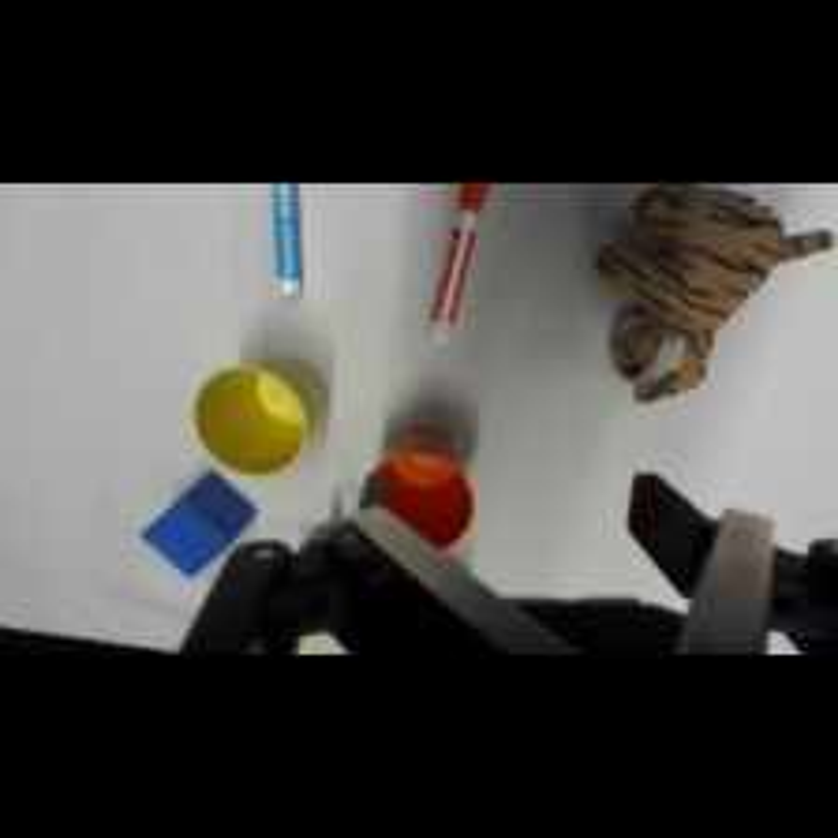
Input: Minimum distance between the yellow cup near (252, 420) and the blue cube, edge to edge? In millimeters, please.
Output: 64 millimetres
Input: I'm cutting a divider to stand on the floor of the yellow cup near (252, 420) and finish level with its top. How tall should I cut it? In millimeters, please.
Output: 75 millimetres
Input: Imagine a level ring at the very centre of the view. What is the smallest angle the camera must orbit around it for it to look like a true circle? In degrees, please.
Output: 19 deg
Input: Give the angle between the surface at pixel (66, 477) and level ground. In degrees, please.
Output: 0 deg
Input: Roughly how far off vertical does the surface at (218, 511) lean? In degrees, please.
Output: 6 deg
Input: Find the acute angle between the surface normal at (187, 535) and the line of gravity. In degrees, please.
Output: 3 deg
